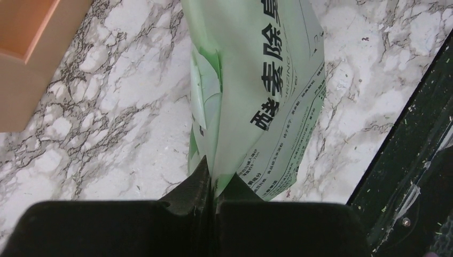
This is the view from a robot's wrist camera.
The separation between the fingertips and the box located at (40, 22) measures 26.9 cm.
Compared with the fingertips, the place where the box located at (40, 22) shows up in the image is higher.
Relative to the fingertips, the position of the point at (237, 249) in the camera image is lower.
